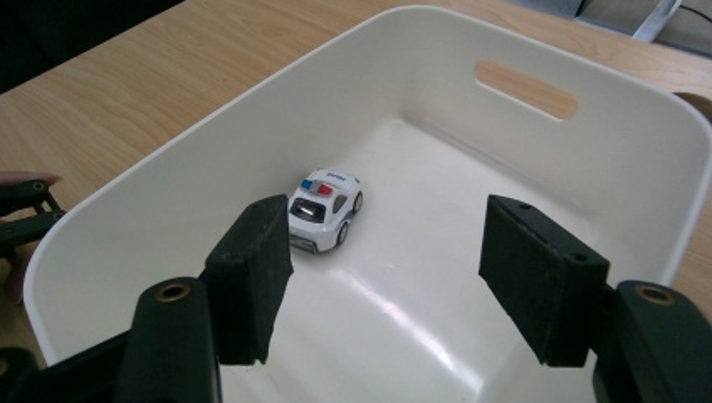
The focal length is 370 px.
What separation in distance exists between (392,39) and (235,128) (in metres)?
0.129

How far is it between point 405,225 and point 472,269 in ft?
0.175

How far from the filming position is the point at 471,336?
0.212 meters

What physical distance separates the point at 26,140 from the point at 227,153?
0.855 feet

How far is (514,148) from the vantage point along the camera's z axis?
0.868 feet

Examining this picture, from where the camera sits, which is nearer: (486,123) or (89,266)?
(89,266)

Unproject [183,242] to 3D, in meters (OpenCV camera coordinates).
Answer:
(-0.102, 0.025, 0.217)

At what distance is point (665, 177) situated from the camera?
188 mm

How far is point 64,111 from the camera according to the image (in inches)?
13.99

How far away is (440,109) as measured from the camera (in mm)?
291

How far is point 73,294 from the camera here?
0.167m

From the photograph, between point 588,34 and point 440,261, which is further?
point 588,34

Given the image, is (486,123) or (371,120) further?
(371,120)

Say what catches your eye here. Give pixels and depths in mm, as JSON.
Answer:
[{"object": "car", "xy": [326, 209], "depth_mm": 228}]

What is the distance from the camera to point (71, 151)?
32.1 centimetres

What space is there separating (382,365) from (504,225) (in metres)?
0.147

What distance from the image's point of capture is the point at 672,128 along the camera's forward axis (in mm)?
185

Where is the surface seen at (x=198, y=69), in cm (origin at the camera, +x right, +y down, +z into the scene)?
(-16.5, -13.8, 38.3)
